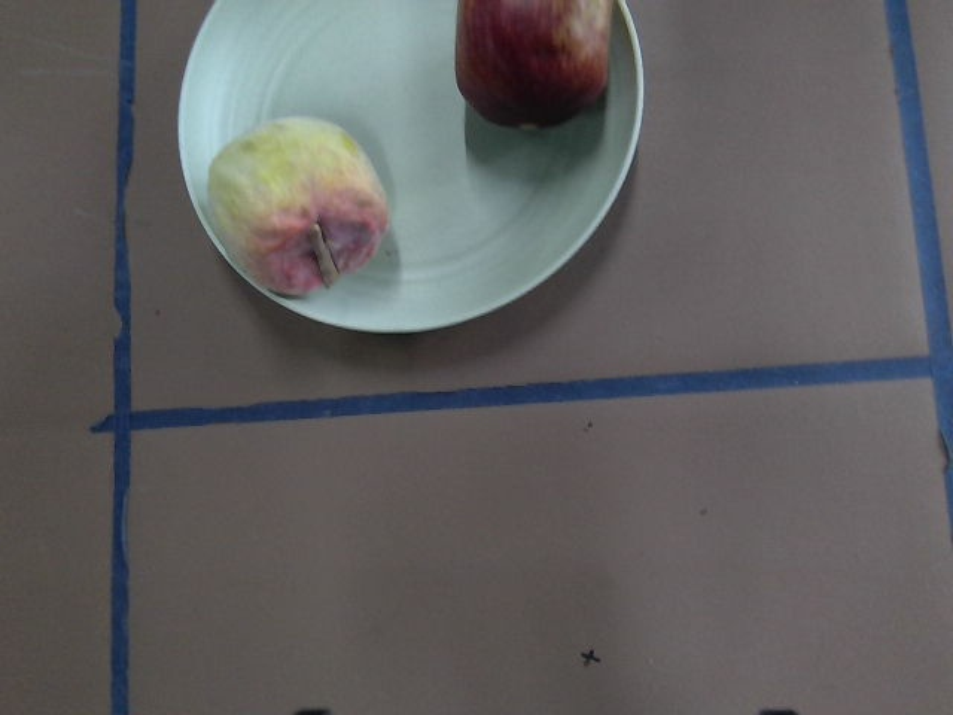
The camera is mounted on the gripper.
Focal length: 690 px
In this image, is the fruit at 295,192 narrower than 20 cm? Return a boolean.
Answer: True
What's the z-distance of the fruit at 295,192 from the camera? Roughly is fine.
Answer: Roughly 0.28 m
